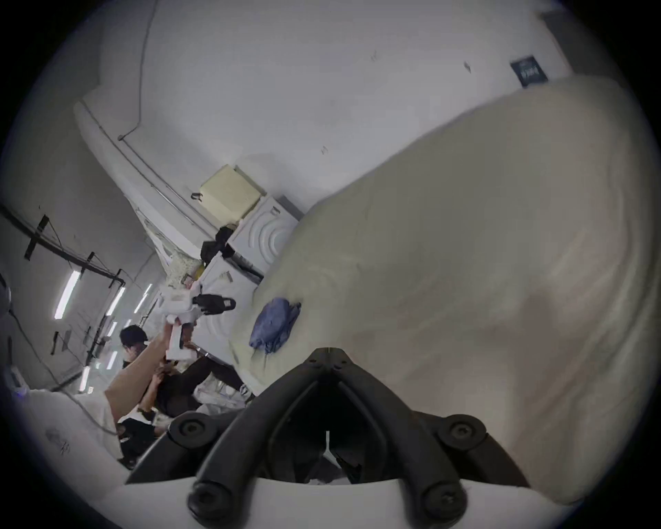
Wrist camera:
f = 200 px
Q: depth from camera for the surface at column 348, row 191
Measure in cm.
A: 101.0 cm
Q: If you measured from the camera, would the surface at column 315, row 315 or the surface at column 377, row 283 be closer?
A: the surface at column 377, row 283
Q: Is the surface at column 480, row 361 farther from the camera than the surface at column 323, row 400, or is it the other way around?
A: the surface at column 480, row 361
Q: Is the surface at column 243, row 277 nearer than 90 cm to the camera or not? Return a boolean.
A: false
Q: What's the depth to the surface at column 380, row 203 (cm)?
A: 59.2 cm
